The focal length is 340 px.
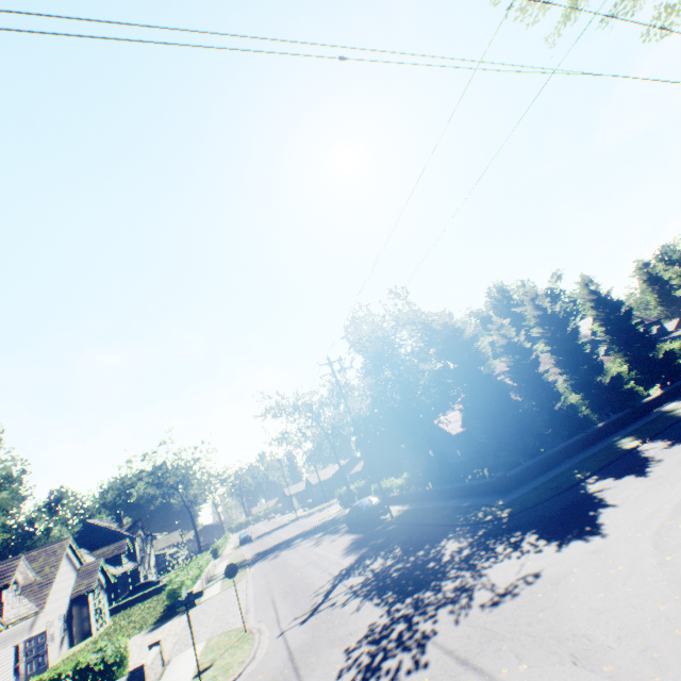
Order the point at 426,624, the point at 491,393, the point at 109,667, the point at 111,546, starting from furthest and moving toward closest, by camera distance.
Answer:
the point at 111,546
the point at 491,393
the point at 109,667
the point at 426,624

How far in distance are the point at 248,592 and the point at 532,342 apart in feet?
216

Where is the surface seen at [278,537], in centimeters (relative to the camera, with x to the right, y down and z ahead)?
(-763, 2420, 4175)

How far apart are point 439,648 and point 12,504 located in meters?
92.2

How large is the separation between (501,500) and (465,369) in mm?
7246

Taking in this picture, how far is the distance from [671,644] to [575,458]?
15048 millimetres

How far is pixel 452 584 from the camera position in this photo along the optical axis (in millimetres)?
9484

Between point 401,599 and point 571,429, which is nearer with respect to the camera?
point 401,599

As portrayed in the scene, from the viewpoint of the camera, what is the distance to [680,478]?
1012 centimetres

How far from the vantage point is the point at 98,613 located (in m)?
29.0

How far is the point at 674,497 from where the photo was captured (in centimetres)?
908

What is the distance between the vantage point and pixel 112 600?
1453 inches

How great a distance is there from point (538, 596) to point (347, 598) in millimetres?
7027

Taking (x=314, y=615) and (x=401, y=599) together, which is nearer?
(x=401, y=599)

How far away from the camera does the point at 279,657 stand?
31.4 ft

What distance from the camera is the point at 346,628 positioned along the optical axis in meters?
9.58

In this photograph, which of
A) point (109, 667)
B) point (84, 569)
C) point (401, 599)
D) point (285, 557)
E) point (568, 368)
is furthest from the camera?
point (84, 569)

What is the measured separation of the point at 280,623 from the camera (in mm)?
12312

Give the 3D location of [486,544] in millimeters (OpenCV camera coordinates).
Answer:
(4878, 6793, 11352)

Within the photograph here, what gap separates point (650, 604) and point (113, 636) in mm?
30338

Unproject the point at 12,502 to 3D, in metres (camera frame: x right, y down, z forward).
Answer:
(-66.28, 32.76, 68.75)

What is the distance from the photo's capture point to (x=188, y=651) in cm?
1305

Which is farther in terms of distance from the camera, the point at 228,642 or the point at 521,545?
the point at 228,642
